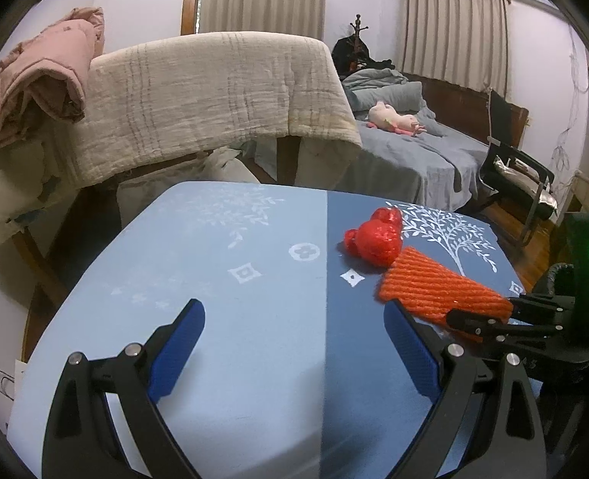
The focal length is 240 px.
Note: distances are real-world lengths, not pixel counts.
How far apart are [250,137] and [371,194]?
0.57 meters

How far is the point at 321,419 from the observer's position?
120 millimetres

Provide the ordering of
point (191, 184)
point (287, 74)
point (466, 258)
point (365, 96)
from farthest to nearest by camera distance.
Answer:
point (365, 96) → point (287, 74) → point (191, 184) → point (466, 258)

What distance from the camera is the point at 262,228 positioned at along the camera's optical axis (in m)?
0.28

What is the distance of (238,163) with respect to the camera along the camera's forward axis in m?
1.79

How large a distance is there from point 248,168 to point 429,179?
1331mm

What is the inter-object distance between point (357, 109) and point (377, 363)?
5.345ft

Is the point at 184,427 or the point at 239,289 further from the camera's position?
the point at 239,289

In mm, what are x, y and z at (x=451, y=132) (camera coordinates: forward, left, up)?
(1629, -1432, 981)

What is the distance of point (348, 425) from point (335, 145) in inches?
22.46

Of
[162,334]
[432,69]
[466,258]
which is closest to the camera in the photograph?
[162,334]

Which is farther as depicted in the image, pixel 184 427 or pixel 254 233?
pixel 254 233

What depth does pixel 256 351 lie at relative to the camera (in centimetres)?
15.9

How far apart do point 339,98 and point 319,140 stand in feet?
0.40

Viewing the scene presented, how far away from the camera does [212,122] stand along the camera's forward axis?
0.43 meters

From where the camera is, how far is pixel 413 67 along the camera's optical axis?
208.7 cm

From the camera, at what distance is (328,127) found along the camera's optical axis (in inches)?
20.27

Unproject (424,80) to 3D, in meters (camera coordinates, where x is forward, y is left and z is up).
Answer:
(2.043, -1.590, 1.944)

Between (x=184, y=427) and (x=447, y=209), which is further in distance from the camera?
(x=447, y=209)

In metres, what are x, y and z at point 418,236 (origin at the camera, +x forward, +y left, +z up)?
(0.284, -0.166, 0.005)

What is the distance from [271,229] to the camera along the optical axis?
0.28m

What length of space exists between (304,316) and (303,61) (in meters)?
0.55

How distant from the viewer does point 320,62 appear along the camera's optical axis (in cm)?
44.8
